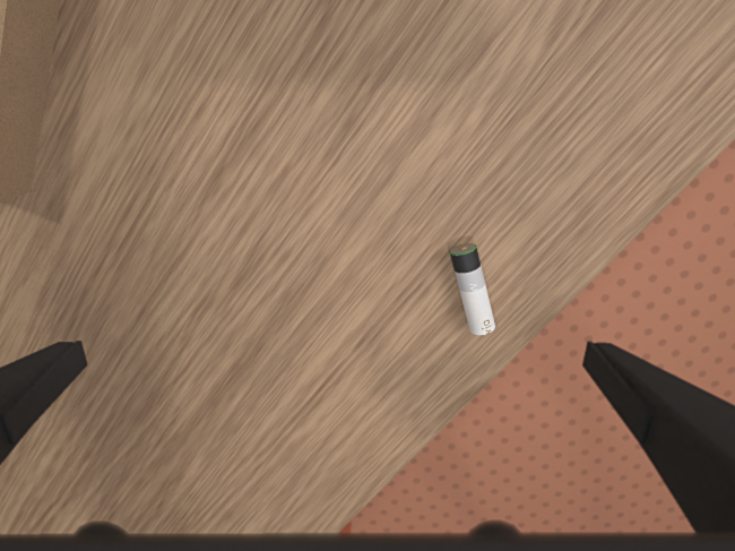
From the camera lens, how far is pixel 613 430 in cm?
129.4

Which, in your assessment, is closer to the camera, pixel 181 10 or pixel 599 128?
pixel 181 10

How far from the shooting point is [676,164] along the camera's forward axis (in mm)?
239

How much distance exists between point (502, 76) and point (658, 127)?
8.2 cm

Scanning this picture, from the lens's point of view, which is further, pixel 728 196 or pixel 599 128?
pixel 728 196

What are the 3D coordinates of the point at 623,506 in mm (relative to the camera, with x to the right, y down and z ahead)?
(748, 673, 1403)

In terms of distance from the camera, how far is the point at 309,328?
27.6 centimetres

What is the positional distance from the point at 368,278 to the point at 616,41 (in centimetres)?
16.6

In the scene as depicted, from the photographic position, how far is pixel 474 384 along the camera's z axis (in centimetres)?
29.1

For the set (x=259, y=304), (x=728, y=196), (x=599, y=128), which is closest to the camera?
(x=599, y=128)

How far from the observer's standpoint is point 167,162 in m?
0.239

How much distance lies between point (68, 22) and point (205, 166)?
0.085 m

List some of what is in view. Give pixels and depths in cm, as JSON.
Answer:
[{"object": "battery", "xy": [473, 289], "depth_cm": 25.1}]

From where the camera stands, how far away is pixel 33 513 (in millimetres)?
334

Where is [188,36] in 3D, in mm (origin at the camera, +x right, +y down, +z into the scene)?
(-83, -110, 216)

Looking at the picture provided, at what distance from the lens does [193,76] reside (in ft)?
0.731

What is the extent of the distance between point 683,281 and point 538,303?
3.510 ft

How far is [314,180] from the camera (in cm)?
24.2
